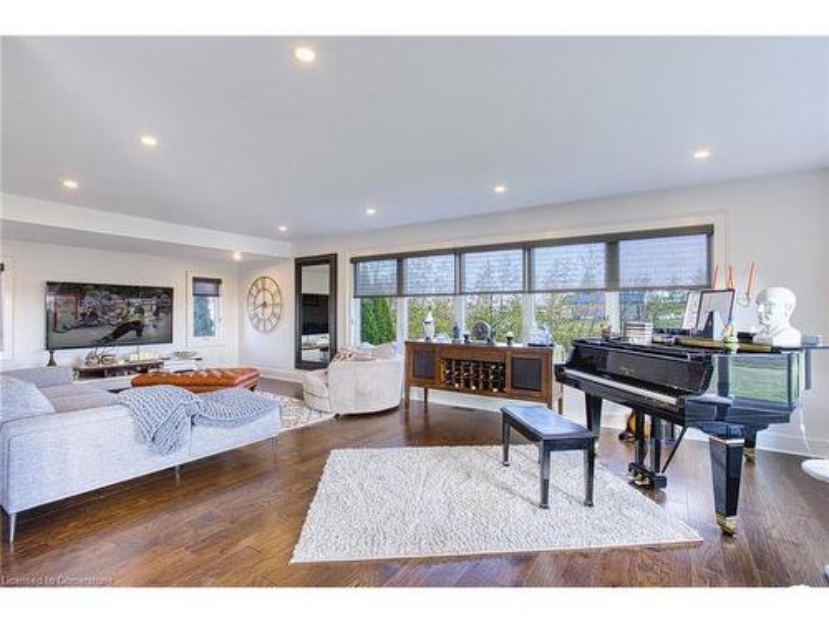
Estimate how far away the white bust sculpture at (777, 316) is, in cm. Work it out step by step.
Edge pixels: (777, 286), (777, 346)
Real size ~ 38.1 cm
Apparent size = 346 - 286 = 60 px
Focal length ~ 410 px
Distance from the camera = focal length * real size / apparent size = 410 * 38.1 / 60 = 260.4 cm
